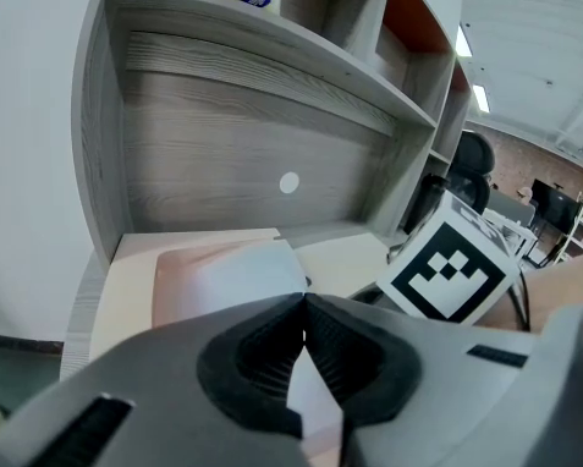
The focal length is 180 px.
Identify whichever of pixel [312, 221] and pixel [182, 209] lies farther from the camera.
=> I'd go with pixel [312, 221].
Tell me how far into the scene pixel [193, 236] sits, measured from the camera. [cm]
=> It's roughly 25.7 cm from the lens.
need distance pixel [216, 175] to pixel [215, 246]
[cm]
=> Straight line: 13.0 cm.
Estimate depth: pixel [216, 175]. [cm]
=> I'd estimate 30.4 cm.
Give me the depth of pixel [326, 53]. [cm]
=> Maybe 15.0 cm.
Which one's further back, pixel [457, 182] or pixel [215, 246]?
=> Pixel [457, 182] is the farther one.
